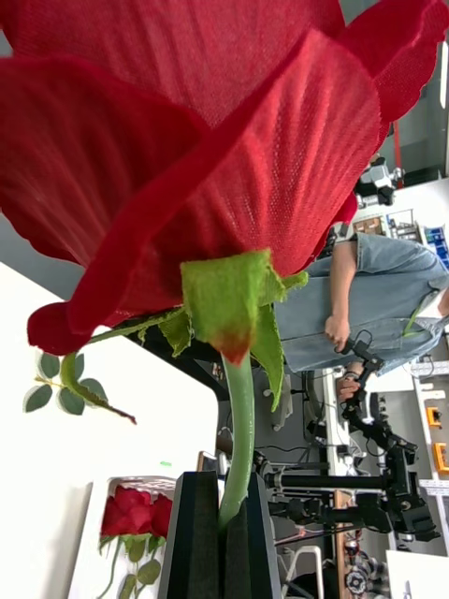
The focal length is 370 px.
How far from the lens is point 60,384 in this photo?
0.55 metres

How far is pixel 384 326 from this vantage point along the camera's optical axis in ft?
4.10

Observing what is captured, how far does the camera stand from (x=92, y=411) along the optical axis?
1.964 ft

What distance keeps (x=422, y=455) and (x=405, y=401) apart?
0.64m

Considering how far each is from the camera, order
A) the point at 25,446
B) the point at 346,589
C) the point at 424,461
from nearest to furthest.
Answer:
the point at 25,446, the point at 346,589, the point at 424,461

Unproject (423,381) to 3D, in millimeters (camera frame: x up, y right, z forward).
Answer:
(-1017, 2494, 4525)

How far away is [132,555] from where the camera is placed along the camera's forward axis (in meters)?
0.60

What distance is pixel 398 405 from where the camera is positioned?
451.9cm

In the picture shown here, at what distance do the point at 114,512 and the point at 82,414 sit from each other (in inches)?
6.00

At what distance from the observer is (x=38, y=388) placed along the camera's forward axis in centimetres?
51.3

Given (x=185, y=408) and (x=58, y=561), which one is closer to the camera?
(x=58, y=561)

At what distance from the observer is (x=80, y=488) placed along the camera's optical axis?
55.3cm

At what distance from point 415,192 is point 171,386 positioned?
5.80 metres

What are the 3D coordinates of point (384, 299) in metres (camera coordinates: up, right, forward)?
(-0.001, 0.545, 1.227)

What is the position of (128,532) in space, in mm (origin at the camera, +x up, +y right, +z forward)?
(-343, -138, 535)

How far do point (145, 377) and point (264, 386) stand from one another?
291.4 cm

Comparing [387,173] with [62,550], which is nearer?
[62,550]

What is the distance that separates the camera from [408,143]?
541.9cm

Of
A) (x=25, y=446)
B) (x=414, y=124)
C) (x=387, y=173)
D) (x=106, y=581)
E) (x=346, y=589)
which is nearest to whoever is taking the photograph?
(x=25, y=446)

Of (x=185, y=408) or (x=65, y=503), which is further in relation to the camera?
(x=185, y=408)

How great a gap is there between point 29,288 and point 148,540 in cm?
47.4

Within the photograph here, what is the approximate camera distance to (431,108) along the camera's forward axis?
506.6 cm

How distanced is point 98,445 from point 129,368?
150mm
